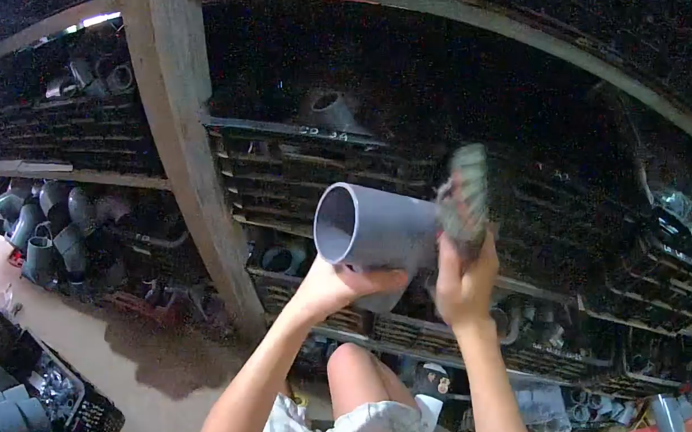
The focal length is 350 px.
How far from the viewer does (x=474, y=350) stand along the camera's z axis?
0.30m

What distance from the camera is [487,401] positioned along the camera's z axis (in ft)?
0.96

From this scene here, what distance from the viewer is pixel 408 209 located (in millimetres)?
297

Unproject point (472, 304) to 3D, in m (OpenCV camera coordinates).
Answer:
(0.116, 0.080, 0.295)

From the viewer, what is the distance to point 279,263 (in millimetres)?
714

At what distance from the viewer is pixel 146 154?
52.6cm

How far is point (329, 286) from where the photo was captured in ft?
0.99

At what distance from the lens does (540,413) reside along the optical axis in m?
0.74

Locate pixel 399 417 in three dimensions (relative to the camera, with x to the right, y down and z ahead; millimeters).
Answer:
(83, 322, 481)

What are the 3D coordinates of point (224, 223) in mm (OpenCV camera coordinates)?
(-213, 10, 581)

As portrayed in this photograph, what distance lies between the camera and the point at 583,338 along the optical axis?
2.240ft

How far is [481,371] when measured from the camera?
30.2 cm
